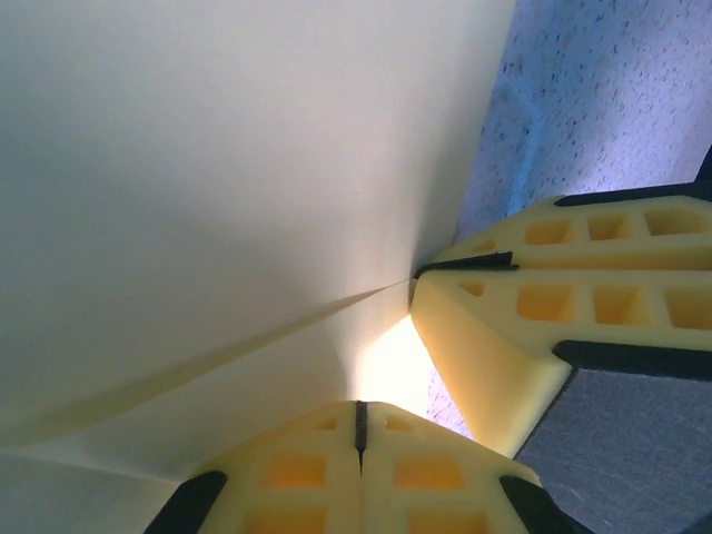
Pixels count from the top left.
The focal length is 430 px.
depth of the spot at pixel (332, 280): 8.0 centimetres.
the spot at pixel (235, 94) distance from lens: 5.2 centimetres.
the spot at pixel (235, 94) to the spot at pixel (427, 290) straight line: 5.9 centimetres.
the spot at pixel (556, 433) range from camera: 7.5 centimetres.
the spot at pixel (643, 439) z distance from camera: 6.9 centimetres.
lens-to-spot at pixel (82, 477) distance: 5.8 centimetres.
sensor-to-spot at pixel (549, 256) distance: 8.9 centimetres.
